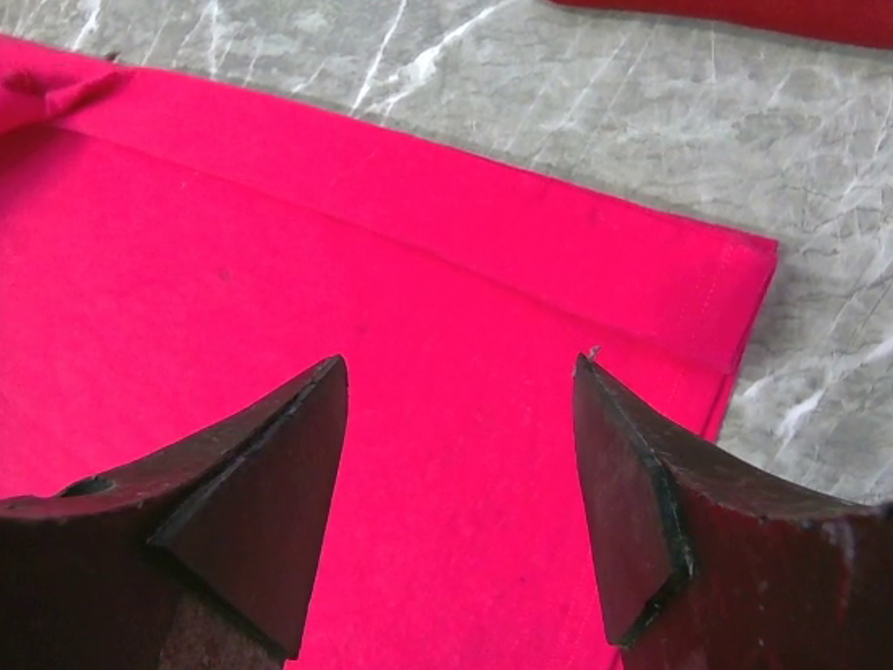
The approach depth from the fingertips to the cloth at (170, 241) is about 17.0 centimeters.
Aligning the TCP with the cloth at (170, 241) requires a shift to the left.
